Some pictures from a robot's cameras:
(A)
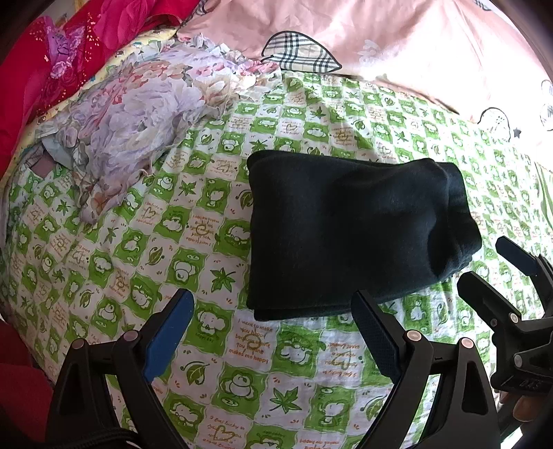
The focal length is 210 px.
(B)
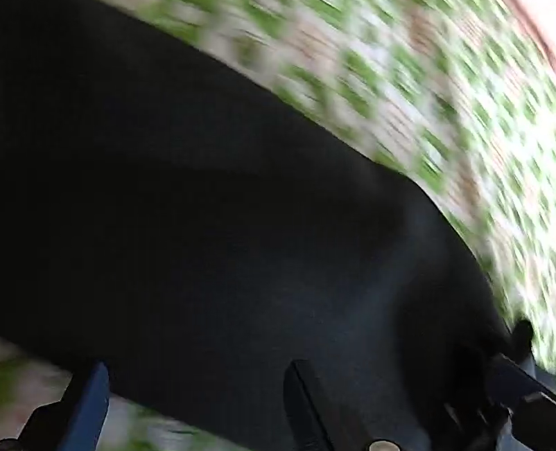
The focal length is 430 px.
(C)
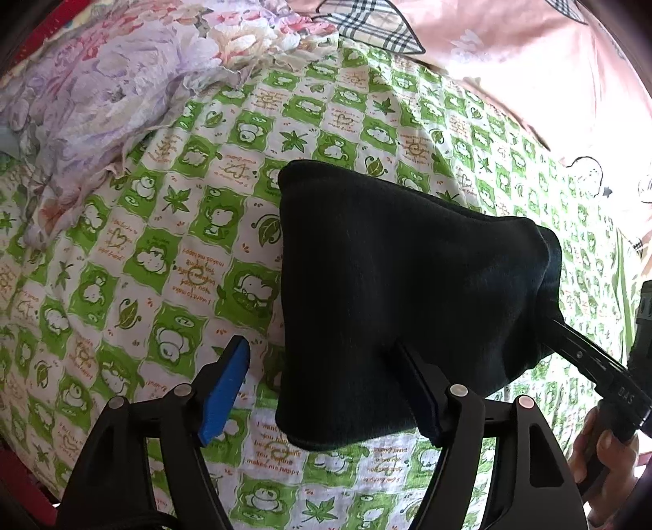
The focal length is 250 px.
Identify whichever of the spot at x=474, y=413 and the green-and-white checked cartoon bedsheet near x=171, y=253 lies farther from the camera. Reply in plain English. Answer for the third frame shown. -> Depth comparison of the spot at x=474, y=413 and the green-and-white checked cartoon bedsheet near x=171, y=253: the farther is the green-and-white checked cartoon bedsheet near x=171, y=253.
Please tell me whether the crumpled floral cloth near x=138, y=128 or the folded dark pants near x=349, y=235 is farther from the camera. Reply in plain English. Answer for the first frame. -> Between the crumpled floral cloth near x=138, y=128 and the folded dark pants near x=349, y=235, the greater distance from the camera belongs to the crumpled floral cloth.
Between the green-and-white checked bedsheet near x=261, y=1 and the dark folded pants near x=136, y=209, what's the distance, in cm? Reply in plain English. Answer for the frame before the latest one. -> The distance from the green-and-white checked bedsheet near x=261, y=1 to the dark folded pants near x=136, y=209 is 17.2 centimeters.
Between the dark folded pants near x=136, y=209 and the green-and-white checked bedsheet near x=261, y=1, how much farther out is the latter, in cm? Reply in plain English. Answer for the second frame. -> The depth offset of the green-and-white checked bedsheet near x=261, y=1 relative to the dark folded pants near x=136, y=209 is 9.2 centimeters.
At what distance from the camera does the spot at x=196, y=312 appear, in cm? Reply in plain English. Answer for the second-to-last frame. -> The spot at x=196, y=312 lies at roughly 16.5 centimeters from the camera.
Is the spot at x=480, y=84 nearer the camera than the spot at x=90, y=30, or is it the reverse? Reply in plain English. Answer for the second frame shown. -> Of the spot at x=480, y=84 and the spot at x=90, y=30, the one in front from the camera's view is the spot at x=90, y=30.
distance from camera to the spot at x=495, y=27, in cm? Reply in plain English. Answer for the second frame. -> The photo places the spot at x=495, y=27 at a depth of 40.7 centimeters.
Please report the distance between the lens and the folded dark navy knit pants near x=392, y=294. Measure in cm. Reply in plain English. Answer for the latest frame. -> The folded dark navy knit pants near x=392, y=294 has a depth from the camera of 12.5 centimeters.
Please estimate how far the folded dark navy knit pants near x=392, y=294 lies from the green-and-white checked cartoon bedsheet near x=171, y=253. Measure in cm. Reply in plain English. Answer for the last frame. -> The folded dark navy knit pants near x=392, y=294 and the green-and-white checked cartoon bedsheet near x=171, y=253 sit about 15.1 centimeters from each other.
